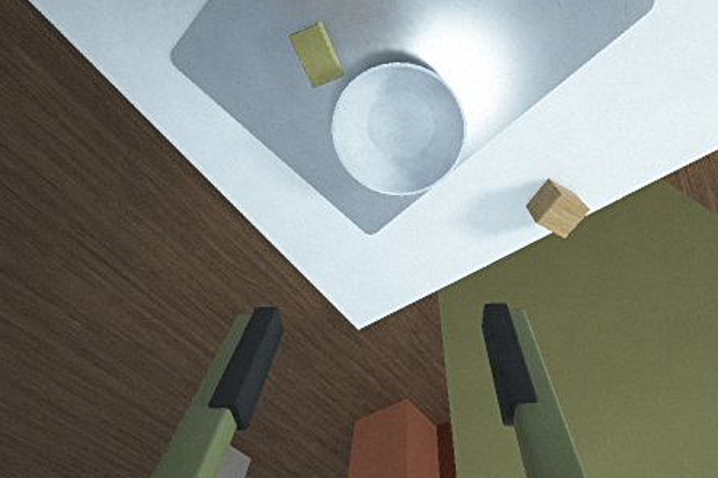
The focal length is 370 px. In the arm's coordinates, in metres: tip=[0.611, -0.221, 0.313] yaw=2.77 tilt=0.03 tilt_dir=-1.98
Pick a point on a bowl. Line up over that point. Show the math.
Bowl: pixel (398, 128)
Spot straight below the gripper: (399, 110)
Gap right in the image ≈ -0.001 m
Gap up in the image ≈ -0.019 m
Image right, in the arm's axes = (cos(yaw), sin(yaw)) = (cos(2.77), sin(2.77)) = (-0.932, 0.363)
Image up, in the arm's axes = (-sin(yaw), cos(yaw)) = (-0.363, -0.932)
Move = gap right × image right + gap up × image up = -0.001 × (-0.932, 0.363) + (-0.019) × (-0.363, -0.932) = (0.008, 0.017) m
Goal = tip + move = (0.611, -0.221) + (0.008, 0.017) = (0.619, -0.204) m
Length of the move = √(0.008² + 0.017²) = 0.019 m
Lined up already (within 0.02 m)? 0.019 < 0.02, so yes
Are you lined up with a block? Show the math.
Block: pixel (317, 55)
Spot straight below the gripper: (399, 110)
Gap right in the image ≈ -0.076 m
Gap up in the image ≈ 0.056 m
Image right, in the arm's axes = (cos(yaw), sin(yaw)) = (cos(2.77), sin(2.77)) = (-0.932, 0.363)
Image up, in the arm's axes = (-sin(yaw), cos(yaw)) = (-0.363, -0.932)
Move = gap right × image right + gap up × image up = -0.076 × (-0.932, 0.363) + 0.056 × (-0.363, -0.932) = (0.051, -0.080) m
Goal = tip + move = (0.611, -0.221) + (0.051, -0.080) = (0.662, -0.301) m
Length of the move = √(0.051² + (-0.080)²) = 0.095 m
Lined up (within 0.02 m)? 0.095 ≥ 0.02, so no
